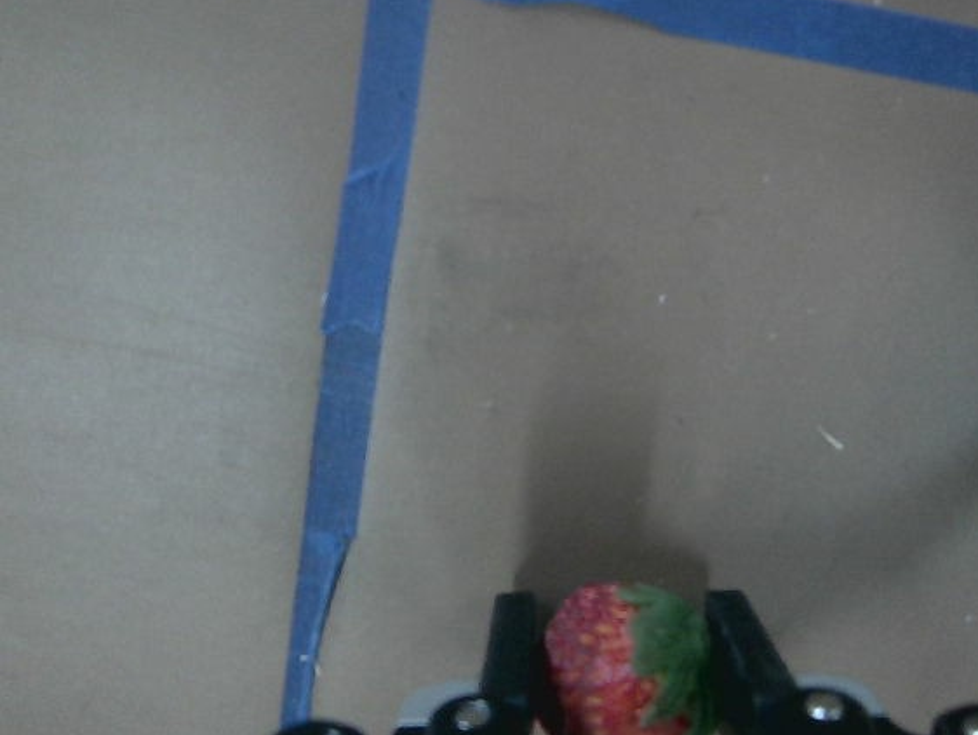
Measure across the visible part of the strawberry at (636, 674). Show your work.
True size ≈ 2.6 cm
Opposite edges: (550, 678), (708, 671)
Apparent size = √((708 − 550)² + (678 − 671)²) = 158 px
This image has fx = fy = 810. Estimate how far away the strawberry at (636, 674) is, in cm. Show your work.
Distance = focal length × true size ÷ apparent size = 810 × 2.6 ÷ 158 = 13.3 cm
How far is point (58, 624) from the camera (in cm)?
15.5
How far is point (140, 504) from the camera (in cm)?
15.0
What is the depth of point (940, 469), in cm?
15.1
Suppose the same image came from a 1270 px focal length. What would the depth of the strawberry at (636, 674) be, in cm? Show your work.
Distance = focal length × true size ÷ apparent size = 1270 × 2.6 ÷ 158 = 20.9 cm
